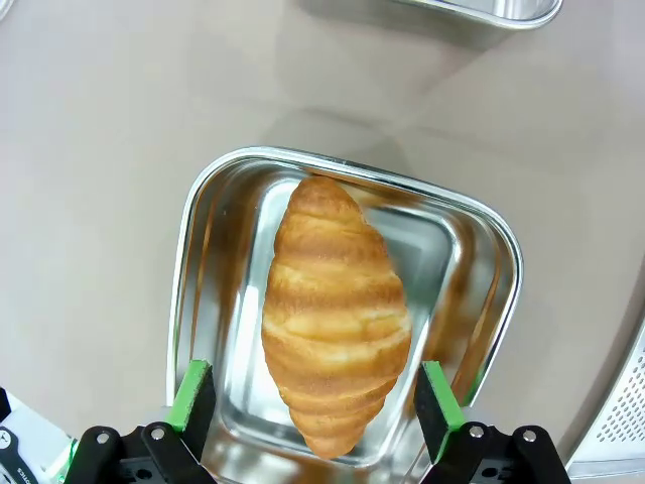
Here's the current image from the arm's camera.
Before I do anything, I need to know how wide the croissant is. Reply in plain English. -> Roughly 0.064 meters.
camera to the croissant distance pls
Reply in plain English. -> Approximately 0.142 meters.
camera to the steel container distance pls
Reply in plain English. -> 0.138 meters or so.
